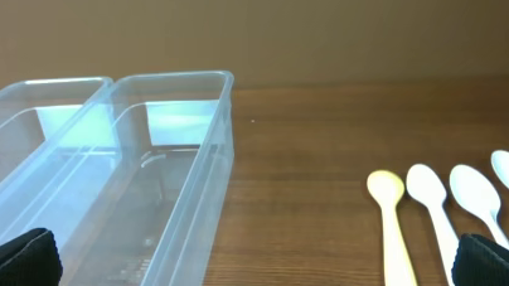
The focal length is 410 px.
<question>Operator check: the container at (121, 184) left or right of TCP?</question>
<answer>left</answer>
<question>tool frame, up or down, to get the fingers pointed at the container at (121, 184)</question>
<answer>down</answer>
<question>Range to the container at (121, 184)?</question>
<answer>442 mm</answer>
